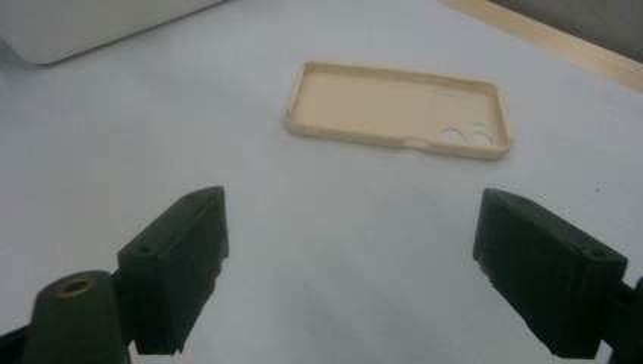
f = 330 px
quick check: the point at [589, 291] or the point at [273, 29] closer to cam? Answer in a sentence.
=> Out of the point at [589, 291] and the point at [273, 29], closest to the camera is the point at [589, 291].
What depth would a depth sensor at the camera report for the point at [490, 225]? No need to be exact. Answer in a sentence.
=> Relative to the camera, the point at [490, 225] sits at a depth of 0.09 metres.
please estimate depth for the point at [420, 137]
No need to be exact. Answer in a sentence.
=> The point at [420, 137] lies at roughly 0.24 metres from the camera.
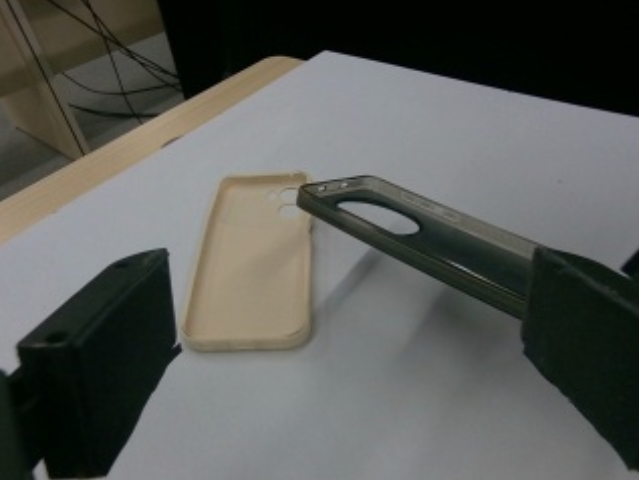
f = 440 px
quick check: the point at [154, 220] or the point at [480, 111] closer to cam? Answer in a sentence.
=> Out of the point at [154, 220] and the point at [480, 111], closest to the camera is the point at [154, 220].
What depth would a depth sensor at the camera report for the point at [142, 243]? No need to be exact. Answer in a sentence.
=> Relative to the camera, the point at [142, 243] sits at a depth of 0.34 metres.
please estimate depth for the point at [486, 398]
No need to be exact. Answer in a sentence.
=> The point at [486, 398] lies at roughly 0.24 metres from the camera.
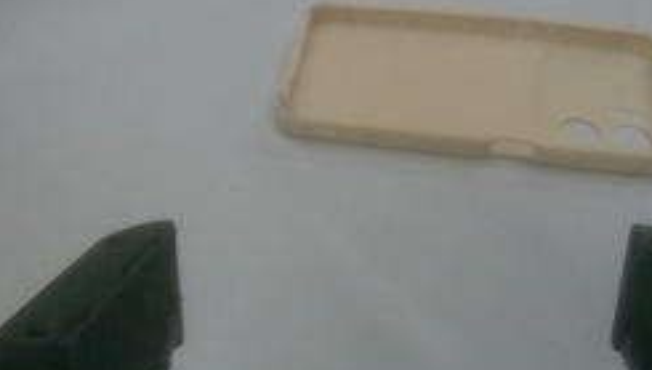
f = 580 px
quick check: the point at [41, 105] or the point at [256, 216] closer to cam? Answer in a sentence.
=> Out of the point at [41, 105] and the point at [256, 216], closest to the camera is the point at [256, 216].
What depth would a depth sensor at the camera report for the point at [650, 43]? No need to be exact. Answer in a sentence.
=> Relative to the camera, the point at [650, 43] sits at a depth of 0.26 metres.
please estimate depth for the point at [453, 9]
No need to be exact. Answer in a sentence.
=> The point at [453, 9] lies at roughly 0.28 metres from the camera.
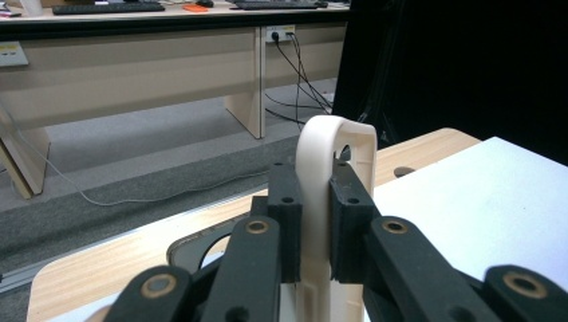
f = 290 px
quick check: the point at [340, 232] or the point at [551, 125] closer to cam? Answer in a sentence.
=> Out of the point at [340, 232] and the point at [551, 125], closest to the camera is the point at [340, 232].
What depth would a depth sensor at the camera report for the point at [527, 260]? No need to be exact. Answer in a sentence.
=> Relative to the camera, the point at [527, 260] sits at a depth of 0.35 metres.
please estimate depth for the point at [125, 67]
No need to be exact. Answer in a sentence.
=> The point at [125, 67] lies at roughly 1.32 metres from the camera.
